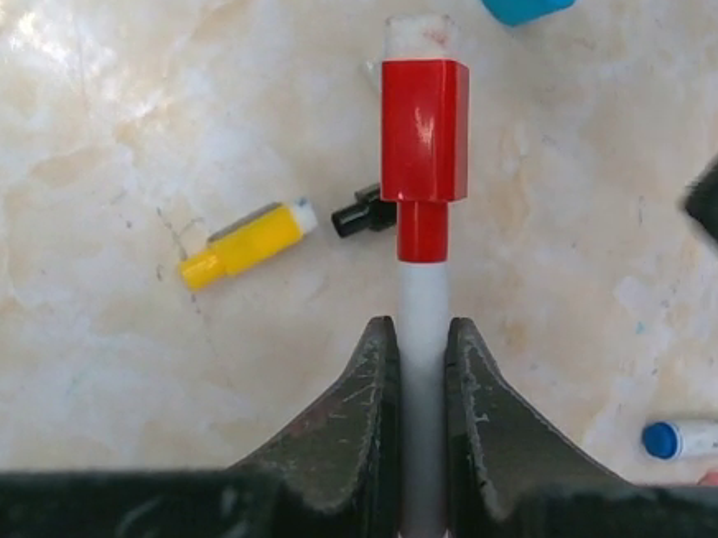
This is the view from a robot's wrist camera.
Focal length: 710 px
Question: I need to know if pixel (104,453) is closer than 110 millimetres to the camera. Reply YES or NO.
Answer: NO.

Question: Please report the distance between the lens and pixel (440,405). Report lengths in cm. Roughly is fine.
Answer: The camera is 12 centimetres from pixel (440,405).

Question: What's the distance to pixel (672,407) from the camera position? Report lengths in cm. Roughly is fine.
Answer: Roughly 29 centimetres.

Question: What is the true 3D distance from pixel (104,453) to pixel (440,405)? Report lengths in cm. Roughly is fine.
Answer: ~13 centimetres

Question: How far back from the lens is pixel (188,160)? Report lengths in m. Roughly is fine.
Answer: I'd estimate 0.21 metres.

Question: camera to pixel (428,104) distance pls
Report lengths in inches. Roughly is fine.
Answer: That's 4 inches.

